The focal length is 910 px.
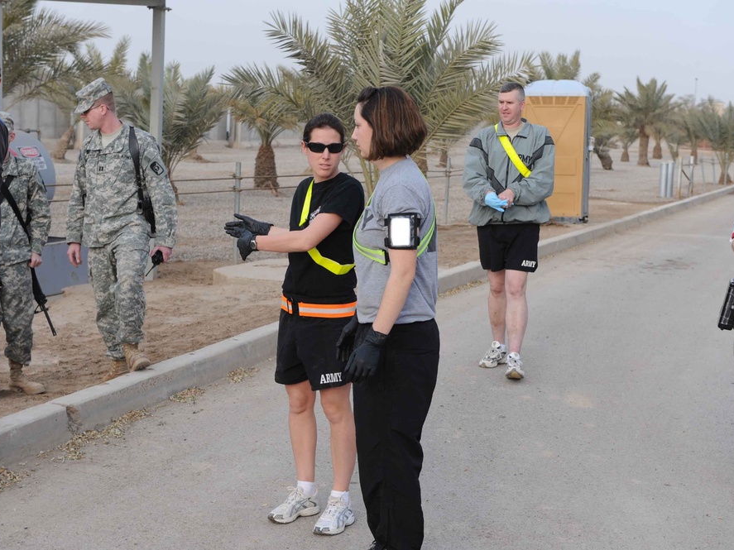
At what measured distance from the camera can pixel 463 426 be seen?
212 inches

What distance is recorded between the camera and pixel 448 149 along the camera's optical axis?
49.0ft

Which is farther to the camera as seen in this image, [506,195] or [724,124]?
[724,124]

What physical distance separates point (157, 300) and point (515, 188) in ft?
13.7

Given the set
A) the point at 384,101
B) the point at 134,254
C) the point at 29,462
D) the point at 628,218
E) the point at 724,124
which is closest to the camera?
the point at 384,101

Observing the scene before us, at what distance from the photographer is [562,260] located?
12675mm

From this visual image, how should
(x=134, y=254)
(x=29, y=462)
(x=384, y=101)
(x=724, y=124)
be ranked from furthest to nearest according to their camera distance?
1. (x=724, y=124)
2. (x=134, y=254)
3. (x=29, y=462)
4. (x=384, y=101)

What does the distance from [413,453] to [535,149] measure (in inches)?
142

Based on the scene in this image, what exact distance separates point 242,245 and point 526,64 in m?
10.5

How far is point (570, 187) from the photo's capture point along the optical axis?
16.9 m

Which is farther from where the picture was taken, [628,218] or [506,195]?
[628,218]

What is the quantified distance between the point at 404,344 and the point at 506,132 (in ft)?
11.7

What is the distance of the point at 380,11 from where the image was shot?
1265cm

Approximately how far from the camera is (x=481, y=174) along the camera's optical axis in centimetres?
649

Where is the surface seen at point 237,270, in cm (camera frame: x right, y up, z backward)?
(-148, 5, -1038)

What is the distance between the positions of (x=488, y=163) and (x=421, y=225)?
3.40 metres

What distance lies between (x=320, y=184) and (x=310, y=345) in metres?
0.67

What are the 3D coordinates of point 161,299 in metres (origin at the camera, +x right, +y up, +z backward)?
(-2.04, -0.25, -9.02)

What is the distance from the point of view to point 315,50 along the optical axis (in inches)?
511

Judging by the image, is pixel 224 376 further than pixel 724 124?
No

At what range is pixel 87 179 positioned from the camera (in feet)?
18.5

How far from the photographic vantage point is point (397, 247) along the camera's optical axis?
3.15 metres

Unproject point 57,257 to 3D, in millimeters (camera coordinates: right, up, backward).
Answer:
(-3359, 189, -9816)
